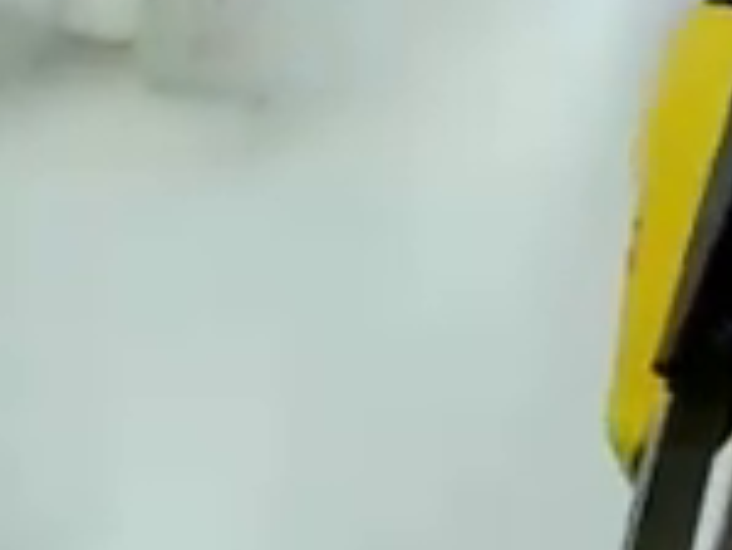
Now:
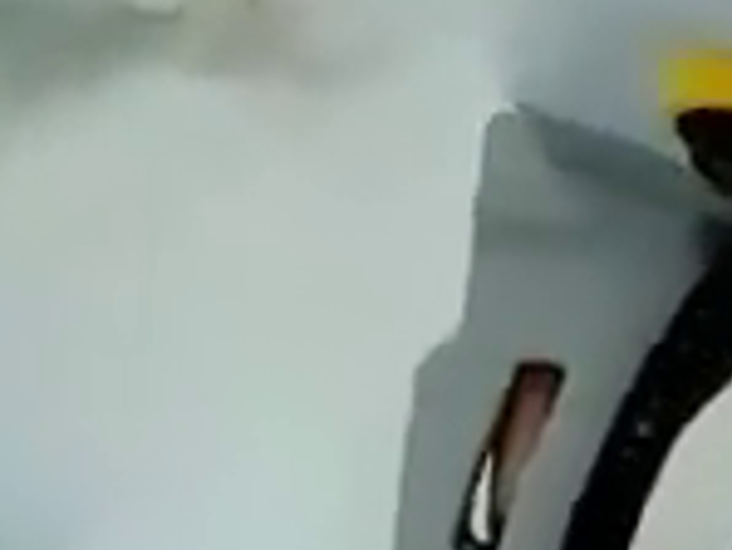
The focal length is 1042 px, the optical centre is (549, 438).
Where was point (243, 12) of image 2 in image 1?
[204, 43]
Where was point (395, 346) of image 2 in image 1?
[383, 390]
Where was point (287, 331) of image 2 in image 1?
[259, 361]
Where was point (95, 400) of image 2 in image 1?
[64, 416]
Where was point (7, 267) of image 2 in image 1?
out of view
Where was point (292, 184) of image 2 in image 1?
[252, 217]
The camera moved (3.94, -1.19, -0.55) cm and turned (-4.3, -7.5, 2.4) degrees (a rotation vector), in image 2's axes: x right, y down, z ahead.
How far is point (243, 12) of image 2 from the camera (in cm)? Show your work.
Match in image 1: (204, 43)
Lens distortion: too large to triangulate
Depth by eye ≈ 56.1 cm
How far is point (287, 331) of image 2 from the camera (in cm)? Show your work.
Match in image 1: (259, 361)
Lens distortion: too large to triangulate
Depth by eye ≈ 37.6 cm
